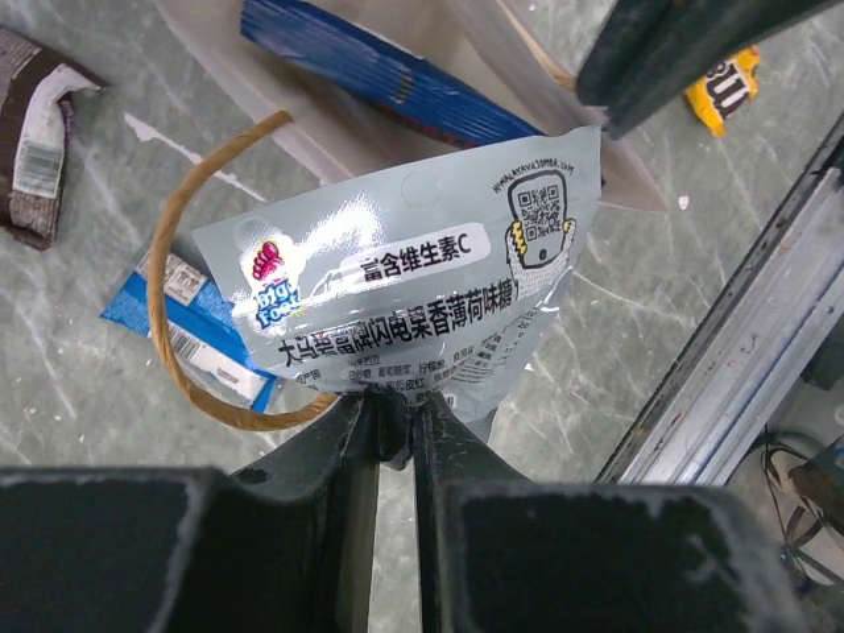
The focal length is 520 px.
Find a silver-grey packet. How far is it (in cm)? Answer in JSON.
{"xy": [414, 277], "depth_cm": 10.5}
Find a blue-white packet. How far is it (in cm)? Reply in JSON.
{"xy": [209, 348], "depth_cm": 33.4}
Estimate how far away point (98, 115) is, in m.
0.319
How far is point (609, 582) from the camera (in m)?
0.030
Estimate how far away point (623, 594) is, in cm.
3.0
